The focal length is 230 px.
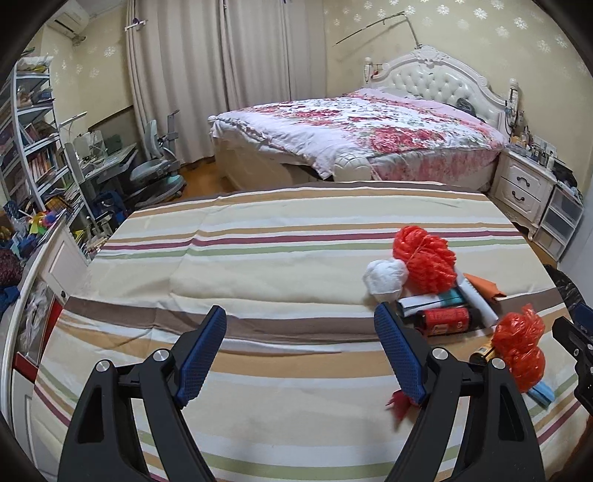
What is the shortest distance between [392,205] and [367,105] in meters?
1.57

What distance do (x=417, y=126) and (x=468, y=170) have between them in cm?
39.8

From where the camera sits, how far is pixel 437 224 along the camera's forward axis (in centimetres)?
29.4

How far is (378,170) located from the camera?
58.3 cm

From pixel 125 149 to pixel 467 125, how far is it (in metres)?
2.99

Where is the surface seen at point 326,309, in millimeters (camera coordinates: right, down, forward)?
(25, 57, 212)

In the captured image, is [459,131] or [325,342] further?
[459,131]

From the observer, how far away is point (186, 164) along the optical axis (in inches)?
94.23

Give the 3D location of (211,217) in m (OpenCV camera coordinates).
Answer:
(-0.146, -0.053, 0.352)

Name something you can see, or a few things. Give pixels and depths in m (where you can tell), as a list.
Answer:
- floral quilt [352,125]: 0.730 m
- red mesh bag [424,259]

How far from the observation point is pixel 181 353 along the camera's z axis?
7.3 centimetres

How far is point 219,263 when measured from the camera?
0.27 m

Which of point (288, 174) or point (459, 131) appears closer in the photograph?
point (288, 174)

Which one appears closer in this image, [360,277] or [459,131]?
[360,277]

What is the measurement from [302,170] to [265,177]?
1.384 ft

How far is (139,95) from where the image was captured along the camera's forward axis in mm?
1548

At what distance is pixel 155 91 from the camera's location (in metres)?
1.64

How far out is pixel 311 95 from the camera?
8.630 feet
